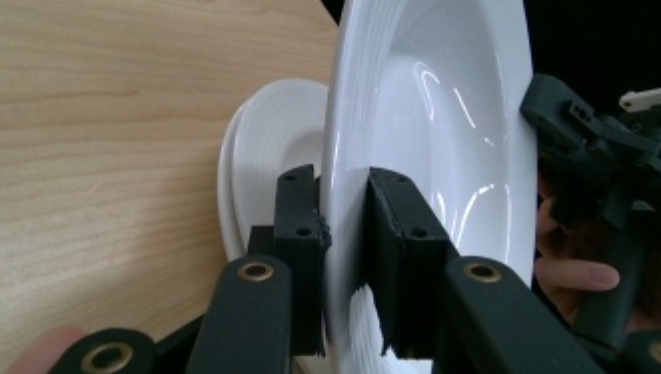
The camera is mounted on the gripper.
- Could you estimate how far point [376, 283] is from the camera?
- 9.3 cm.
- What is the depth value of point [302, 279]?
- 7.9 cm.
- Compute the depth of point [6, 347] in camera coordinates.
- 11.7 cm.
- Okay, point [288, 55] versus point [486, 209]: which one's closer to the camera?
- Point [486, 209].
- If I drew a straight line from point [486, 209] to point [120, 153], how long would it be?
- 17.8 cm.
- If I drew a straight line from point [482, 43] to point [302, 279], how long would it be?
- 16.8 cm.
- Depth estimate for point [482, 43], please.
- 20.4 cm.
